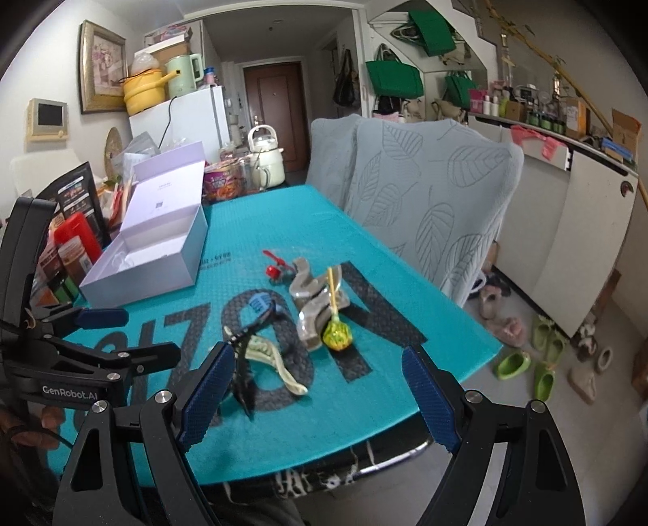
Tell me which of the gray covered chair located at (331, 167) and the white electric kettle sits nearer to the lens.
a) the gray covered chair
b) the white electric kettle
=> b
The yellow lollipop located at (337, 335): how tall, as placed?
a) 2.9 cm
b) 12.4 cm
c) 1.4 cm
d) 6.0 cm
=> a
